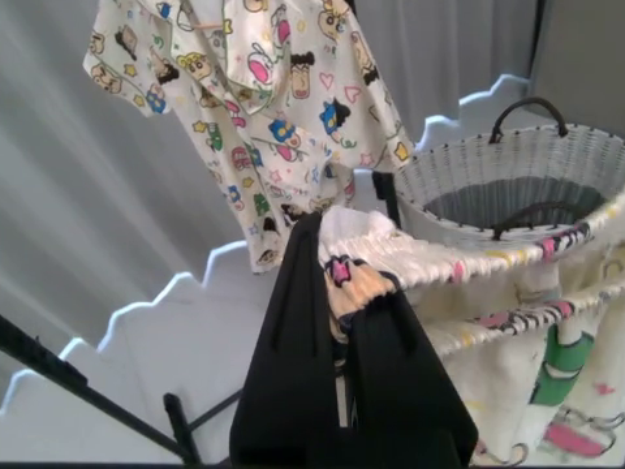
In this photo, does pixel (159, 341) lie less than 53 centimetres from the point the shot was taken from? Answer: No
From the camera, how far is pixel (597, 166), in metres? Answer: 0.915 metres
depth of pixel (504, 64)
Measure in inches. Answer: 70.2 inches
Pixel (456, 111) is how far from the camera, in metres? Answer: 1.723 metres
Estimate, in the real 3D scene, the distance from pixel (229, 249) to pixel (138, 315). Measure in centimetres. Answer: 38.7 centimetres
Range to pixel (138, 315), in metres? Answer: 1.420 metres
